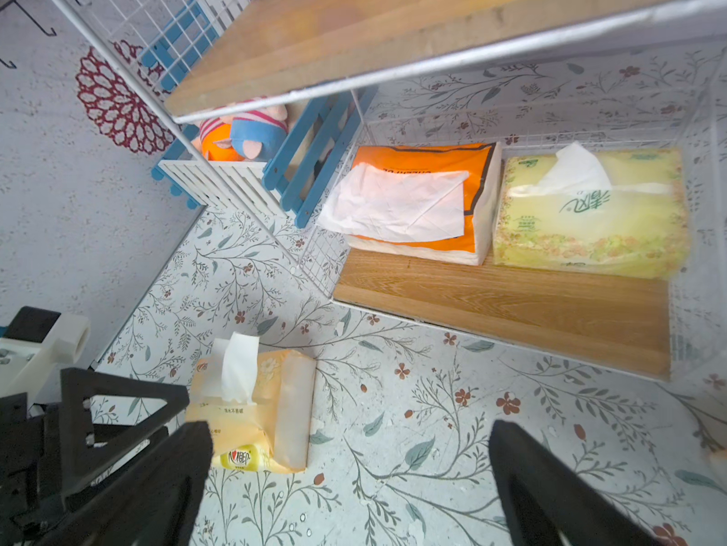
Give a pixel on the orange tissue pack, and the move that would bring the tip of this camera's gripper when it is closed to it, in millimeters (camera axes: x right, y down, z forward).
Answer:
[430,159], offset (72, -157, 215)

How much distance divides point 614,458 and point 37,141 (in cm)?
77.2

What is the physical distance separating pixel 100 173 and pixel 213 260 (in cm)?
25.6

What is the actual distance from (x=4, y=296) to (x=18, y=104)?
10.48 inches

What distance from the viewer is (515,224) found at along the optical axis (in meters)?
0.272

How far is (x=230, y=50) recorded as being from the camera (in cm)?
17.1

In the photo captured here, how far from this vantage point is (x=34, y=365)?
216mm

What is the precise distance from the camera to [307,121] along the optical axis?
423mm

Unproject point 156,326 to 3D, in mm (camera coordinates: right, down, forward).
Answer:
(-330, 80, 471)

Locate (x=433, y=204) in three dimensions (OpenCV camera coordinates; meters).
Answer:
(0.063, -0.058, 0.279)

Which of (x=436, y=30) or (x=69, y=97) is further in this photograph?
(x=69, y=97)

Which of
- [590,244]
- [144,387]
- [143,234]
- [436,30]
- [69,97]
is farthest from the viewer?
[143,234]

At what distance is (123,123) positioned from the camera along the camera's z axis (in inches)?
20.70

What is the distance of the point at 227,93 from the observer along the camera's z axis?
149 millimetres

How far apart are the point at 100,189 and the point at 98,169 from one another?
0.032m

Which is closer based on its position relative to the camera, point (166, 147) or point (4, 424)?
point (4, 424)

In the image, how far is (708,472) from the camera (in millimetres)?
209

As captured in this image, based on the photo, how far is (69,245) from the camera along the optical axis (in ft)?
1.620
